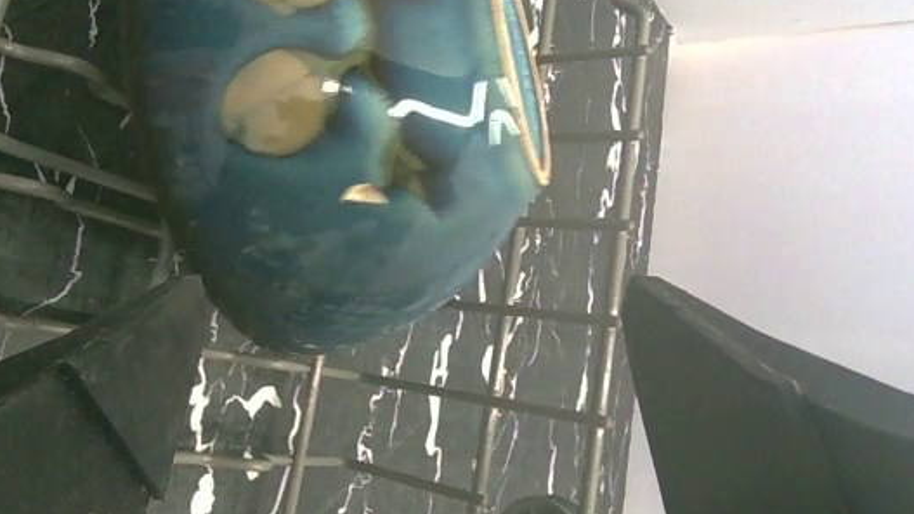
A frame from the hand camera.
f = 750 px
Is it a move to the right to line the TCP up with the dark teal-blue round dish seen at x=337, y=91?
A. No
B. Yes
A
